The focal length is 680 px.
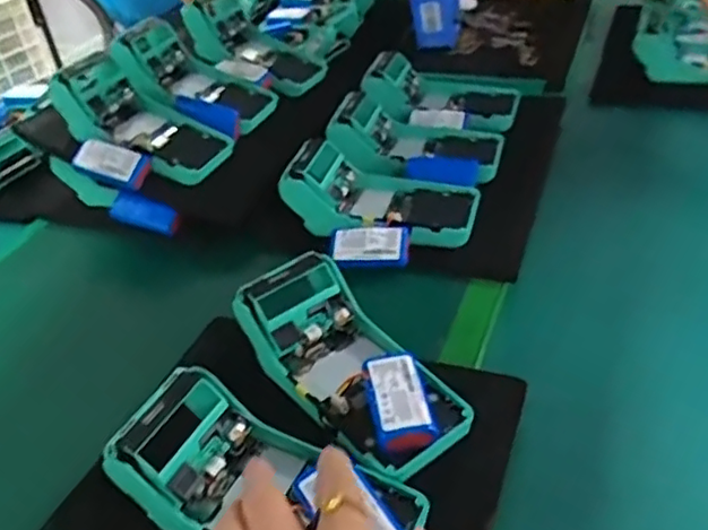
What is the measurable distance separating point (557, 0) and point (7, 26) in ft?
5.793

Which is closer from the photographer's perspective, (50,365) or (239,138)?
(50,365)

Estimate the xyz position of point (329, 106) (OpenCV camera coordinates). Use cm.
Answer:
(-3.0, -19.4, 82.9)

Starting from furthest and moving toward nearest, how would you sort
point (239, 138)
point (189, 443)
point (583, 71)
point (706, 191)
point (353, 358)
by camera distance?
point (583, 71) > point (706, 191) > point (239, 138) > point (353, 358) > point (189, 443)

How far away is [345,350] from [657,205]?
516 millimetres

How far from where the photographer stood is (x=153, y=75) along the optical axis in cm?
72.1

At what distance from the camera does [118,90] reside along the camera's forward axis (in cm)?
66.6

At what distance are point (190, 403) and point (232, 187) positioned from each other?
0.995 feet

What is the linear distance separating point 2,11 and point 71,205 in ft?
5.665

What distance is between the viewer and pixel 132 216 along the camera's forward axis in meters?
0.644

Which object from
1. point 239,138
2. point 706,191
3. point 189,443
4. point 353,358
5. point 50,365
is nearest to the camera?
point 189,443

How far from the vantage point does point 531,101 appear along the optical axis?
81.2 centimetres

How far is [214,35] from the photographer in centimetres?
79.2

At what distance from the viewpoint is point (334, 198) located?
606 mm

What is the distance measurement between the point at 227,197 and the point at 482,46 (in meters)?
0.470

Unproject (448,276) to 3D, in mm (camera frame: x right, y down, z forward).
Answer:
(80, 10, 572)

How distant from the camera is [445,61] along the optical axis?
0.953 metres

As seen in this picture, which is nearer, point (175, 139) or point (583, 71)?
point (175, 139)

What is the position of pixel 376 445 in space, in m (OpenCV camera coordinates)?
(0.013, 0.109, 0.408)

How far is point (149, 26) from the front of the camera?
73.5 centimetres

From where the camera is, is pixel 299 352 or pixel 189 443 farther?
pixel 299 352

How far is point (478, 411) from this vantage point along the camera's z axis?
0.431 meters

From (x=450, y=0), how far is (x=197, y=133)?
52.1cm
